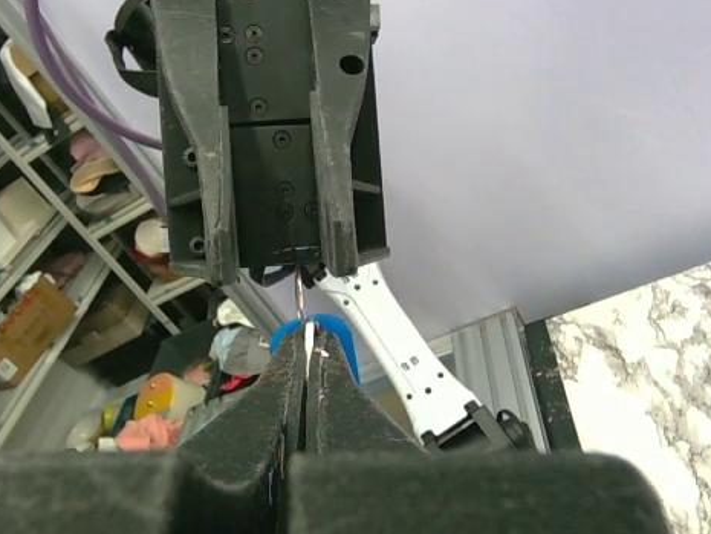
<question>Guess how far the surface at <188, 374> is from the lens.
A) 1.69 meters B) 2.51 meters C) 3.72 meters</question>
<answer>B</answer>
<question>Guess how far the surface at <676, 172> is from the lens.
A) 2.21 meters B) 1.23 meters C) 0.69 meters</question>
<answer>C</answer>
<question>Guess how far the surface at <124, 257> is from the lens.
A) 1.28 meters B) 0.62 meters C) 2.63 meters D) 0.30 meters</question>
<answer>C</answer>
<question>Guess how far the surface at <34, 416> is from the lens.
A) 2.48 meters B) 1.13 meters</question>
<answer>A</answer>
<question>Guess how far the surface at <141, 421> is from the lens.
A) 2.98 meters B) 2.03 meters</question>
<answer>B</answer>
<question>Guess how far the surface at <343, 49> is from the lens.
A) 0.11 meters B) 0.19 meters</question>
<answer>B</answer>
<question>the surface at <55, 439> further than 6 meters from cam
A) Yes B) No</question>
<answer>B</answer>
